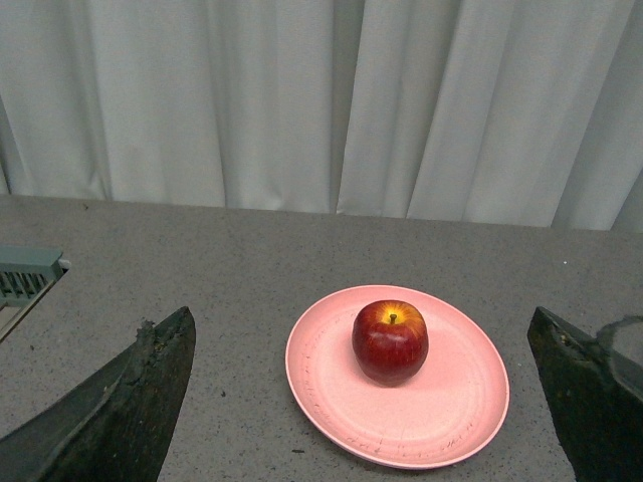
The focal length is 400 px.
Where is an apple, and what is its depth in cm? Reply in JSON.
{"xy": [389, 326], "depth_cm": 38.6}
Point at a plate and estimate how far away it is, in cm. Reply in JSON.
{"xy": [429, 422], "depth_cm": 38.3}
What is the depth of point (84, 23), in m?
0.576
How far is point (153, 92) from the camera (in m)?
0.616
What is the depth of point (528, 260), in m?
0.637
